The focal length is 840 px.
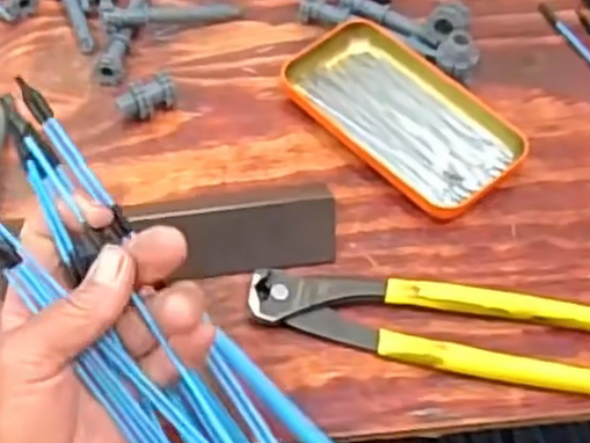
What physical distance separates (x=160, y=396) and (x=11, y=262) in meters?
0.093

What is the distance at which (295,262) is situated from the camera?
48.4 centimetres

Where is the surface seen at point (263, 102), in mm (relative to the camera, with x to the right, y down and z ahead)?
(-22, -76, 548)

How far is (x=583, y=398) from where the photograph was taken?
0.448 metres

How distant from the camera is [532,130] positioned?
54.9cm

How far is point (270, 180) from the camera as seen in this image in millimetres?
515

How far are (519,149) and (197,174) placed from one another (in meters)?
0.190

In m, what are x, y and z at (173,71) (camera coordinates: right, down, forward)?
(-0.086, -0.103, 0.579)

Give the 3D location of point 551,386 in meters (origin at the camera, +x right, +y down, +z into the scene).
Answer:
(0.126, 0.083, 0.445)

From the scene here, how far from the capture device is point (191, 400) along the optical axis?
38.3 cm

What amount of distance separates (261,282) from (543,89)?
229 millimetres

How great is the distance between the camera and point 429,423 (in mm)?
440

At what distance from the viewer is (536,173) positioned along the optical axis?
526 millimetres

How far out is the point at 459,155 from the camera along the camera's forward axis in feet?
1.713

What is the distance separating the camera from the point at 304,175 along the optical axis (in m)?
0.516
